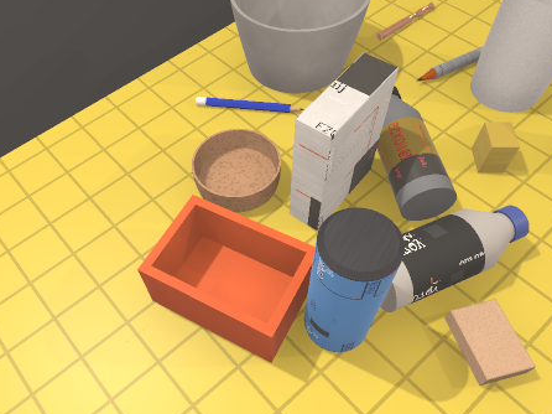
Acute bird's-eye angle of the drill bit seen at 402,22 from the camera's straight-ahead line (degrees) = 49
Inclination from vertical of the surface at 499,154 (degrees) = 1
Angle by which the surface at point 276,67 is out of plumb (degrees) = 12
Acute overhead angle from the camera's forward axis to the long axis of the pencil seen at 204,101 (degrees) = 83
